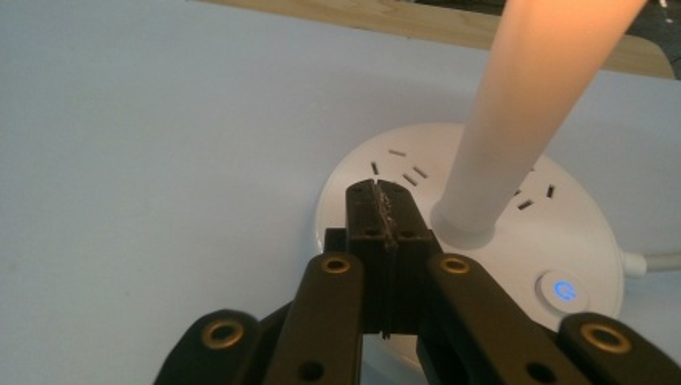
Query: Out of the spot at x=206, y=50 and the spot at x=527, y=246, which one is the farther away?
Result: The spot at x=206, y=50.
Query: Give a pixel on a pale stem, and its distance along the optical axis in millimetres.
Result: x=522, y=111, 83 millimeters
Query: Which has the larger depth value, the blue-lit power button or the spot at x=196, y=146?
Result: The spot at x=196, y=146.
